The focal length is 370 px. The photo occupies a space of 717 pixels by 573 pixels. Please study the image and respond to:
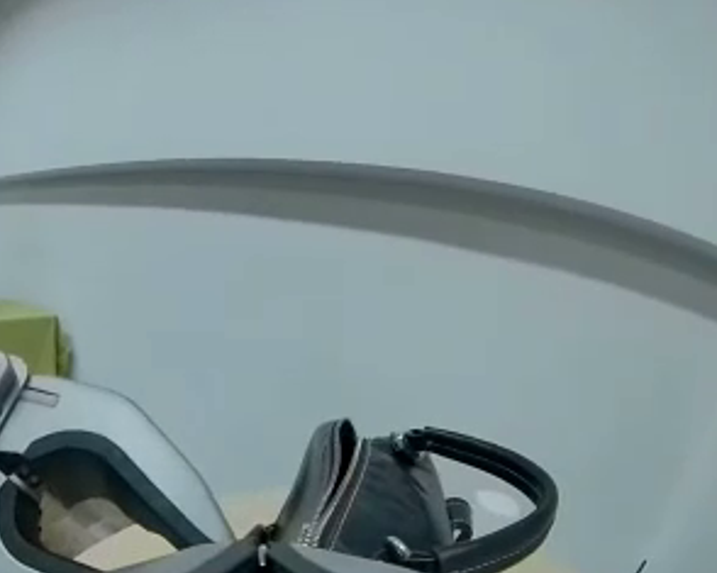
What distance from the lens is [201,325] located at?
4.102 ft

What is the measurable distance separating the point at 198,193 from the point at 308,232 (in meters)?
0.456

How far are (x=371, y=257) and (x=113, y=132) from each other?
1.138 m

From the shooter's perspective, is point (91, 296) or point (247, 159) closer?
point (247, 159)

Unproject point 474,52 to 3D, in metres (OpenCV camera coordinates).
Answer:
(0.332, -0.637, 0.974)

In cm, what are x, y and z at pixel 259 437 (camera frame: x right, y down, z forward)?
(-33.8, 53.3, 119.0)

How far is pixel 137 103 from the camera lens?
48.39 inches

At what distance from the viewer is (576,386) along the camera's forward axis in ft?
3.269

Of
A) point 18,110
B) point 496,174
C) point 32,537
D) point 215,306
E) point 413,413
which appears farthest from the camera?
point 18,110

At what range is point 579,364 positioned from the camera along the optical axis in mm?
999

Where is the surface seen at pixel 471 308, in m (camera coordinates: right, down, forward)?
(0.323, 0.057, 1.070)

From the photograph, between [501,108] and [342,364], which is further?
[342,364]

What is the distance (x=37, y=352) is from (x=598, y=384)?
2149mm

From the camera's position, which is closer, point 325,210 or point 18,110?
point 325,210

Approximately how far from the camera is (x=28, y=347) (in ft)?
3.925

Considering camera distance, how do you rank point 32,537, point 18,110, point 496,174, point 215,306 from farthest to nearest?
point 18,110, point 215,306, point 496,174, point 32,537

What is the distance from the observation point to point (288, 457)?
3.821 feet

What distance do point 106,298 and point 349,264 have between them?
1.079 meters

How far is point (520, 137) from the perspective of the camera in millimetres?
941

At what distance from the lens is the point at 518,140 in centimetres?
94.2

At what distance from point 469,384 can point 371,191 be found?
24.87 inches

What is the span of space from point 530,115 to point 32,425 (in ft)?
3.699

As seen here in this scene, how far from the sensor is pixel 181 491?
4.31 inches
